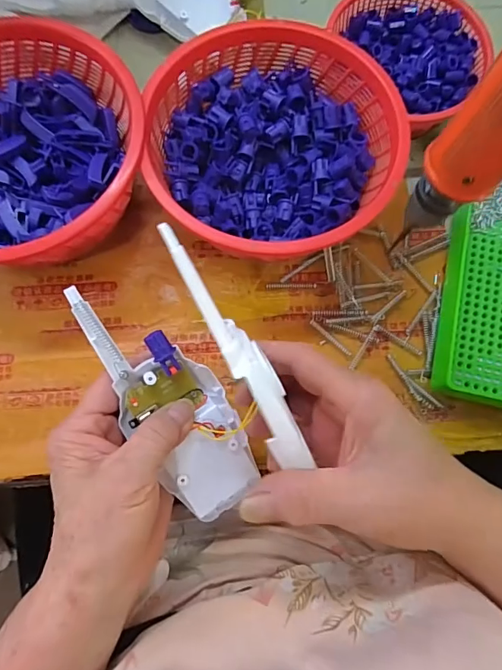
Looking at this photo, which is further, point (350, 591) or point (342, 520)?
point (350, 591)

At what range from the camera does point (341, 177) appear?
329 mm

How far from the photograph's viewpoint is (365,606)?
24.7 centimetres

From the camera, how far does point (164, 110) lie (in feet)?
1.061

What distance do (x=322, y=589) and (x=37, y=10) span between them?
19.50 inches

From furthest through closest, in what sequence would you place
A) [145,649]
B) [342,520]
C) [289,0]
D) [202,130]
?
1. [289,0]
2. [202,130]
3. [145,649]
4. [342,520]

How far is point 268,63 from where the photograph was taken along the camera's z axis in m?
0.346

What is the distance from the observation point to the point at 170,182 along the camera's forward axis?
1.071 ft

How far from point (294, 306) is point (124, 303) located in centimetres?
13.4

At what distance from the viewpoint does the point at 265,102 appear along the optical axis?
0.338 metres

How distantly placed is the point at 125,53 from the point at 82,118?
10.8cm

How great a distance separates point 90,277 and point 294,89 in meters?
0.215

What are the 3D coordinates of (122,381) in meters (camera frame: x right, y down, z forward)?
(-0.077, 0.028, 0.263)

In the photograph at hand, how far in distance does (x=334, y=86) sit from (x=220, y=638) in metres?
0.387

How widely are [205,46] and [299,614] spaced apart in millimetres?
377

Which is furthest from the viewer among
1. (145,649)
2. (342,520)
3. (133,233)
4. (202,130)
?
(133,233)

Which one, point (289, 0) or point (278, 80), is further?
point (289, 0)

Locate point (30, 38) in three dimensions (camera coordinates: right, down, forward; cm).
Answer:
(-15.9, -21.3, 31.9)

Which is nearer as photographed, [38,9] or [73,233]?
[73,233]

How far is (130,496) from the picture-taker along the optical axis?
22.0 centimetres

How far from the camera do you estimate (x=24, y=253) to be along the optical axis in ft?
0.890

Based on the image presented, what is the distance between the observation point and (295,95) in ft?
1.107

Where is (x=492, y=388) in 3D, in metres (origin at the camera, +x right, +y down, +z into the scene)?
(0.179, 0.040, 0.328)
